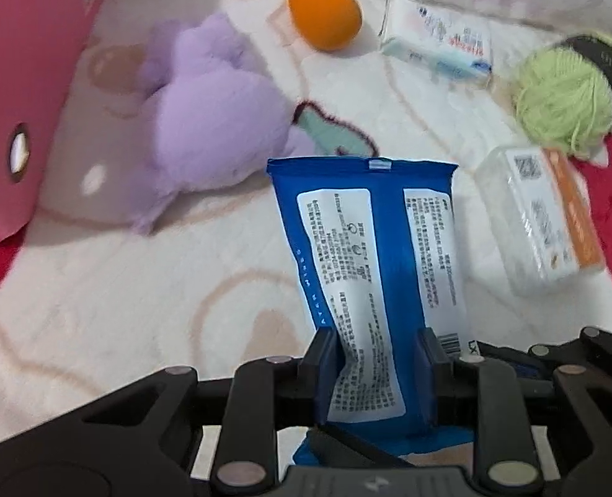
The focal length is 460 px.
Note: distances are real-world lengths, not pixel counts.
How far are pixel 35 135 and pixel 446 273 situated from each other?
0.643 ft

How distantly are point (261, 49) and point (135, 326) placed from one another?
7.13 inches

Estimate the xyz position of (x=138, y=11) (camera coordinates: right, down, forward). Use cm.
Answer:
(-11.7, -15.6, 27.1)

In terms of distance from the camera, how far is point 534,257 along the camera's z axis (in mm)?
252

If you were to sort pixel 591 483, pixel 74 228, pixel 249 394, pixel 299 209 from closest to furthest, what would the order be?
1. pixel 591 483
2. pixel 249 394
3. pixel 299 209
4. pixel 74 228

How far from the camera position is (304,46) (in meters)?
0.283

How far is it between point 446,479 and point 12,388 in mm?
191

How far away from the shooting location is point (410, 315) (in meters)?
0.168

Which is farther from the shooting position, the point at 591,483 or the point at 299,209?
the point at 299,209

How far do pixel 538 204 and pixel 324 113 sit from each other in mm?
142

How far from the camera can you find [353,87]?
281 millimetres

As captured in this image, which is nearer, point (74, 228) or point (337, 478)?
point (337, 478)

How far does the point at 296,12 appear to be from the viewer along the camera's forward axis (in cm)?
26.6

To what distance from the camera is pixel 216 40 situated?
0.237m

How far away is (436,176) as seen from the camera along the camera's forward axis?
0.181 m

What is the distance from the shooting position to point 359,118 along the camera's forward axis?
0.894 feet

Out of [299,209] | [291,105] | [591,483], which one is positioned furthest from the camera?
[291,105]

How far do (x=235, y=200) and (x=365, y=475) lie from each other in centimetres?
18.0

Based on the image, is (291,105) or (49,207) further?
(291,105)

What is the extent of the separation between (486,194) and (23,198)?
0.261 meters

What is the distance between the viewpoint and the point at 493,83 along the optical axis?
322mm

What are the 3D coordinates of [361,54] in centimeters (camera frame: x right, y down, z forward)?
(3.5, -13.0, 29.3)

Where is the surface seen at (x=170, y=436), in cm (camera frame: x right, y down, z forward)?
(-2.7, 3.5, 8.1)
